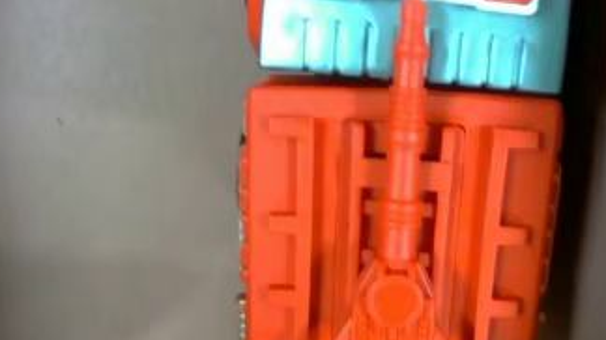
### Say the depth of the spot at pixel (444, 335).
9 centimeters

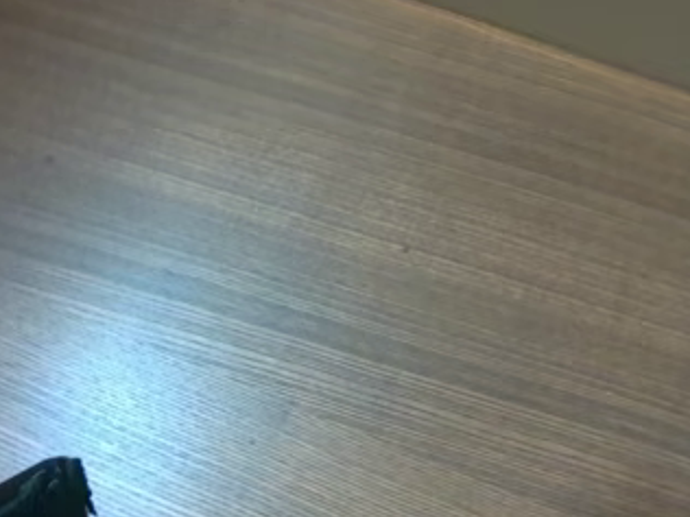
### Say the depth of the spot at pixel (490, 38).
47 centimeters

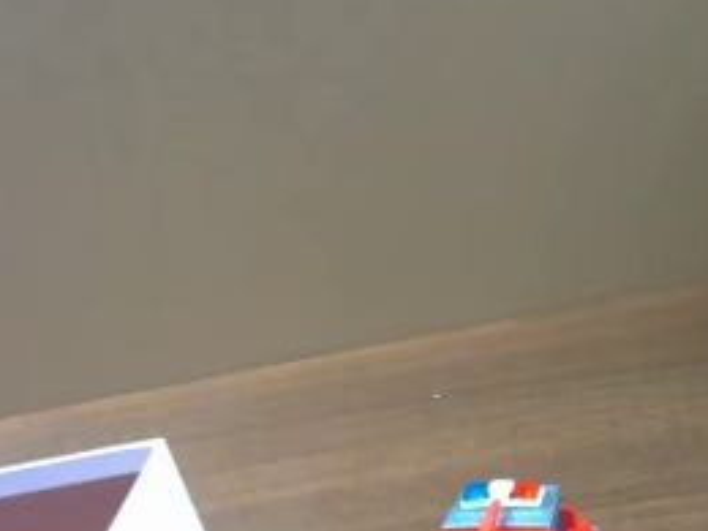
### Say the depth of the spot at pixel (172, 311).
66 centimeters

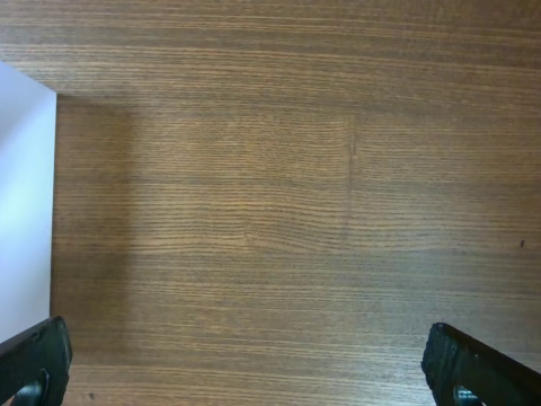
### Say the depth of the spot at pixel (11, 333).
21 centimeters

